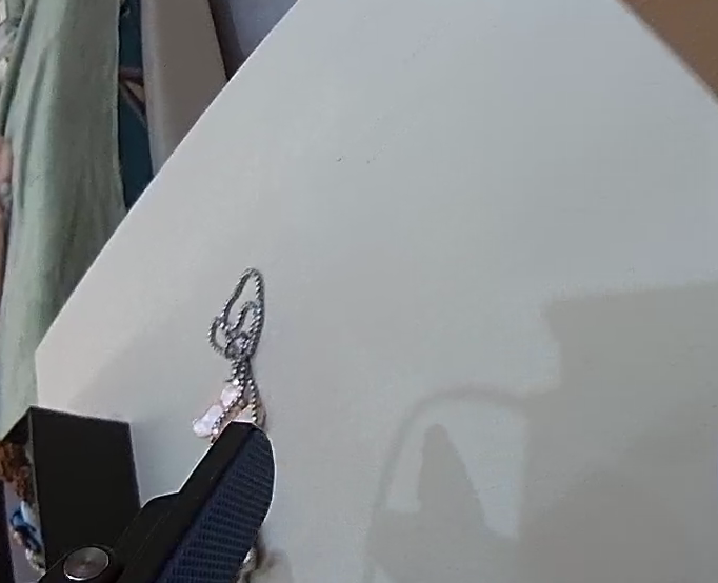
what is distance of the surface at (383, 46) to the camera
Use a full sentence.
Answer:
Relative to the camera, the surface at (383, 46) sits at a depth of 0.252 m.
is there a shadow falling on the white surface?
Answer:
yes, there's a shadow on the right side of it.
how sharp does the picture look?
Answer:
a bit soft and grainy
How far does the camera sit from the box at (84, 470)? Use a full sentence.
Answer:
The depth of the box at (84, 470) is 0.305 m.
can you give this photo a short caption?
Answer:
gripper reaching over beaded jewelry on a white tabletop
